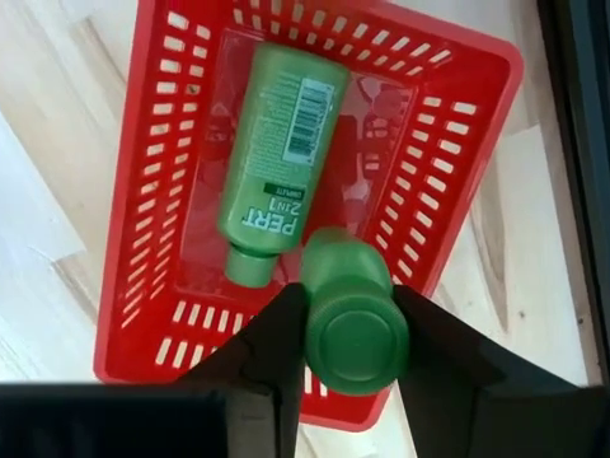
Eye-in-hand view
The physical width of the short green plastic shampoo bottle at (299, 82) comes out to 35 mm.
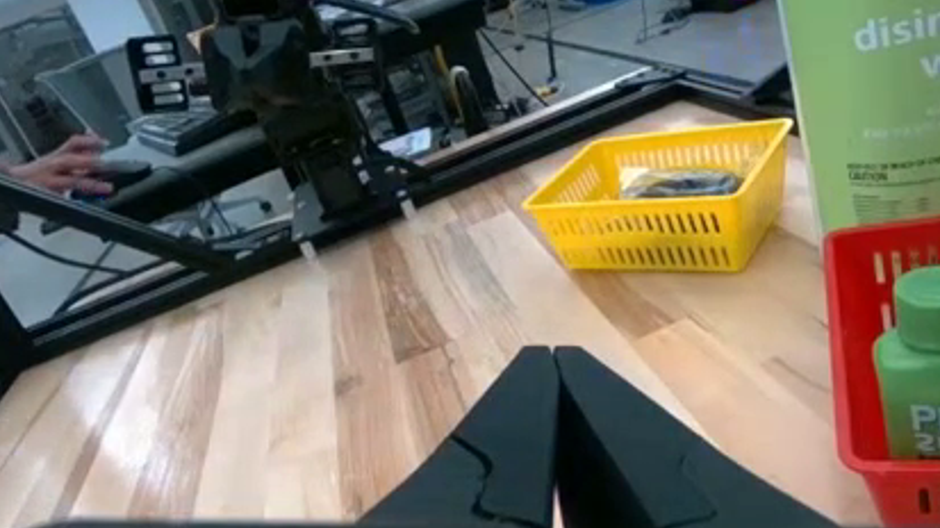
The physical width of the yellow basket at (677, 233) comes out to 159 mm.
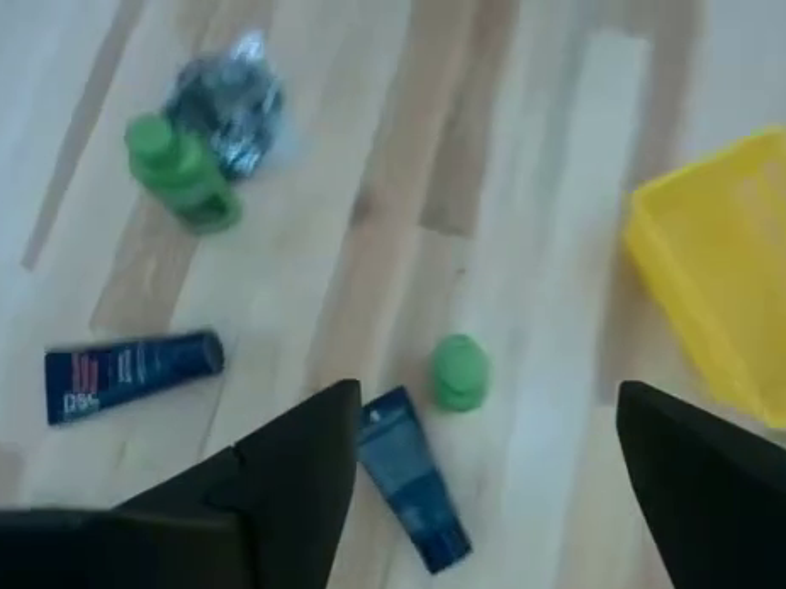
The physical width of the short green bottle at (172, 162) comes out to 38 mm.
